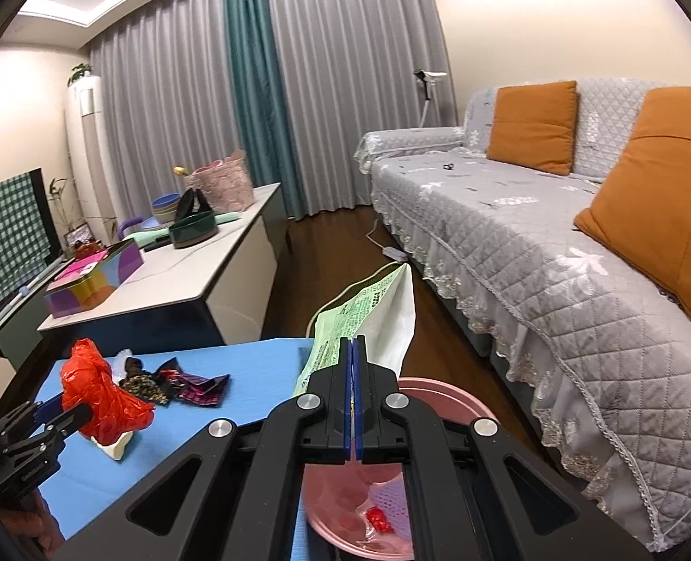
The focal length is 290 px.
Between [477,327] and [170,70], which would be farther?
[170,70]

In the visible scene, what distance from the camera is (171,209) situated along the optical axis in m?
0.840

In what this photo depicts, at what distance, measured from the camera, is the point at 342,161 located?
6.772 feet

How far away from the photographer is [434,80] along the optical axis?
63.58 inches

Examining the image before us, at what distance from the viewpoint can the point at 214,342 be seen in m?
0.446

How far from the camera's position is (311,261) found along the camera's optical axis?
4.834 feet

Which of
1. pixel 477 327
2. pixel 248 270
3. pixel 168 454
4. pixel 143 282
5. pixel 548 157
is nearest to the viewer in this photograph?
pixel 168 454

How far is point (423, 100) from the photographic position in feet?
6.009

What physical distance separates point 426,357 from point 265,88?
6.882 ft

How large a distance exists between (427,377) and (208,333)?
21.27 inches

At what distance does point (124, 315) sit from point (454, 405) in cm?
55.9

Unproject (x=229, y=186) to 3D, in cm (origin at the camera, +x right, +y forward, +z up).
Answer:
(-39.1, 86.7, 31.6)

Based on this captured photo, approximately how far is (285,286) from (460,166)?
927 millimetres

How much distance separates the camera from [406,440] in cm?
6.7

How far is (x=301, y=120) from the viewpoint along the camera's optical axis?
188.4 cm

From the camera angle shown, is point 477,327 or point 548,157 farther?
point 548,157

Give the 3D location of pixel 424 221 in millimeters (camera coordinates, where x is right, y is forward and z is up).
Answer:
(244, 837, 181)

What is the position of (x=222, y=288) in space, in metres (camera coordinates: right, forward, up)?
(-0.230, 0.495, -0.015)

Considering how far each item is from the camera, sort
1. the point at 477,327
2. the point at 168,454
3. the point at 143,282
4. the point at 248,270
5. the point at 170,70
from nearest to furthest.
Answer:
the point at 168,454 → the point at 143,282 → the point at 477,327 → the point at 248,270 → the point at 170,70

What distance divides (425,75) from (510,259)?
187.0cm

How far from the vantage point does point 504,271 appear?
0.460m

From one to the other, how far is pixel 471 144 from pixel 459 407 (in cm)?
164.8
